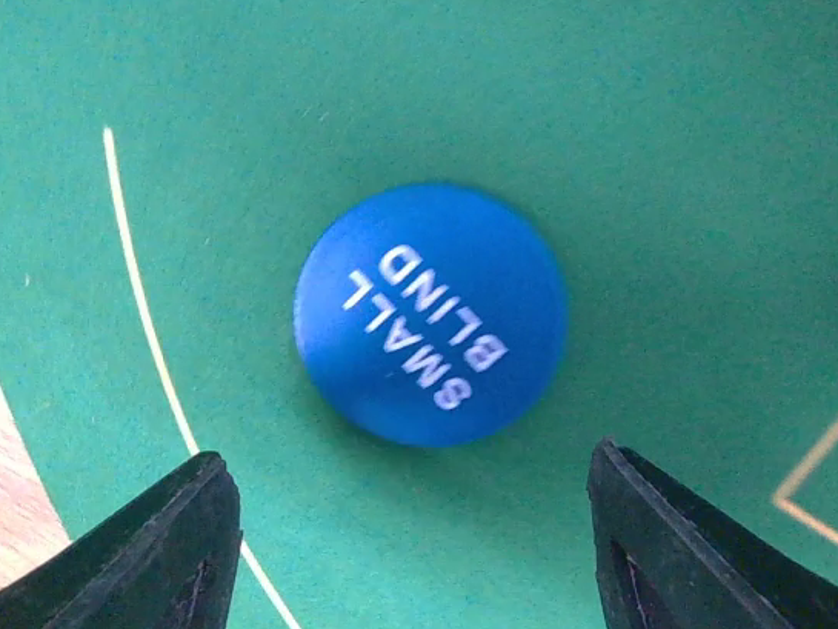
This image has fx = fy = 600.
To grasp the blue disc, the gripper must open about 50mm.
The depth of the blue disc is 109mm.
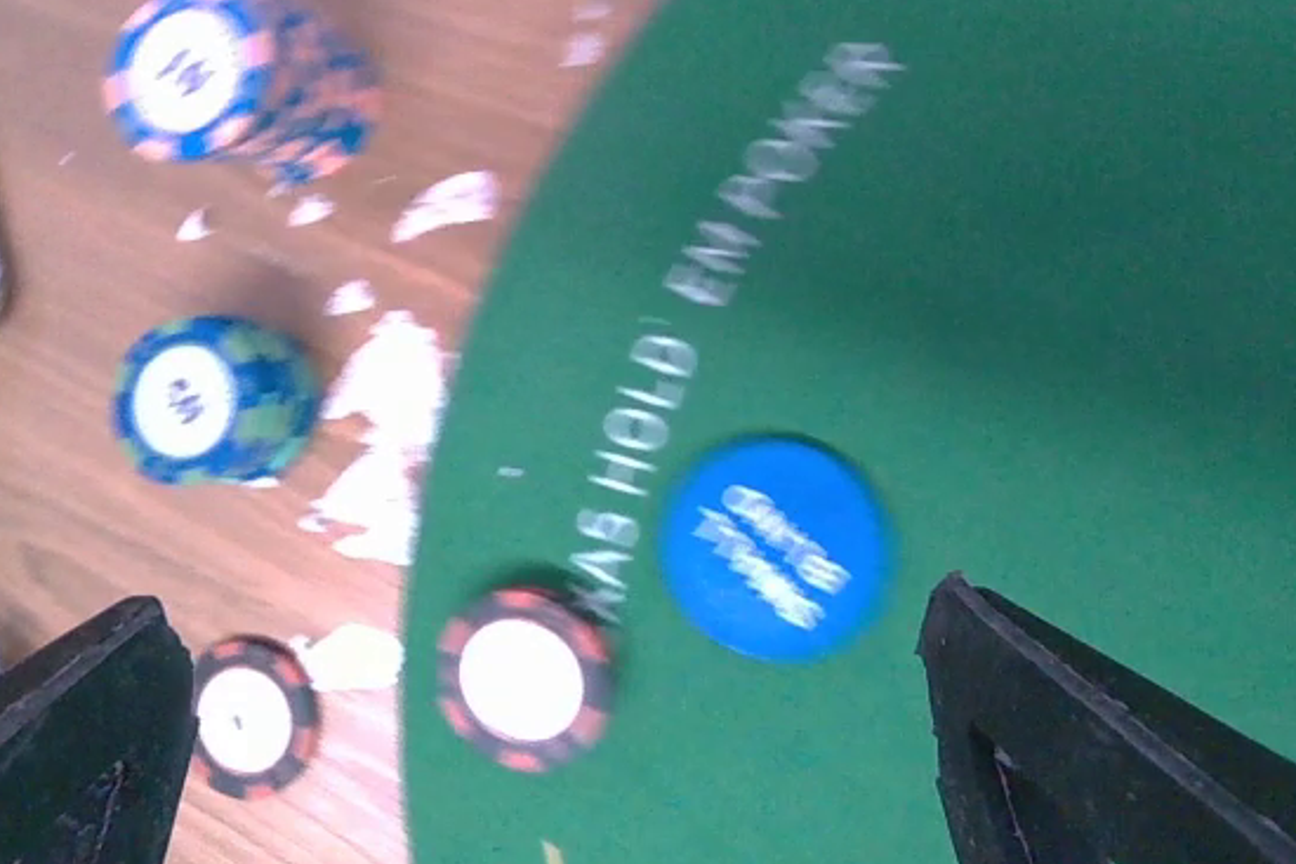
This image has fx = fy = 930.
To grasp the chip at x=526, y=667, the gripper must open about 40mm.
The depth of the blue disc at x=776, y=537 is 203mm.
